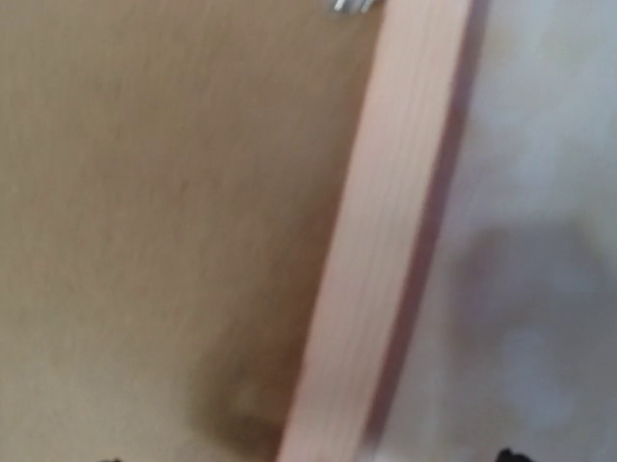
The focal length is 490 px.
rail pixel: [386, 250]
